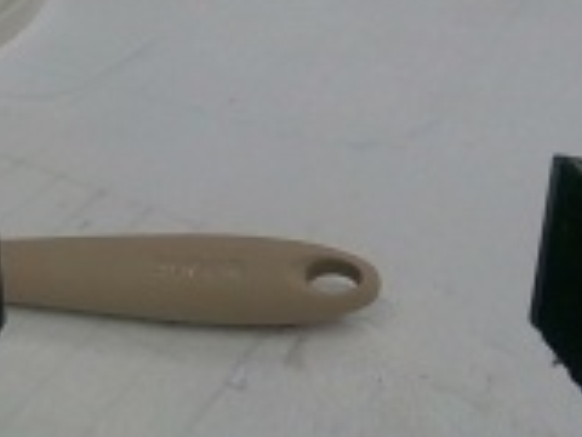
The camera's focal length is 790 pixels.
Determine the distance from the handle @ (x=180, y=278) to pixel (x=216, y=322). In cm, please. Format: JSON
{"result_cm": 1.5}
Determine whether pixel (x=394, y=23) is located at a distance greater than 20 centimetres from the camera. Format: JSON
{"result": true}
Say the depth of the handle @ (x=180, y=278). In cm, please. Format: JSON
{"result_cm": 20.0}
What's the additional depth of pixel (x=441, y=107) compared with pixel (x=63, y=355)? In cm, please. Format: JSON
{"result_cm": 9.8}
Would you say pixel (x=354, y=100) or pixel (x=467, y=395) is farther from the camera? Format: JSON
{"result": "pixel (x=354, y=100)"}
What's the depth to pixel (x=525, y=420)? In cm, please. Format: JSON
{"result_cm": 18.6}
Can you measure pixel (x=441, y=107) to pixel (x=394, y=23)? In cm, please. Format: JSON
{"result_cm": 7.5}
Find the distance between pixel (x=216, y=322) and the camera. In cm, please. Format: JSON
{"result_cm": 20.3}
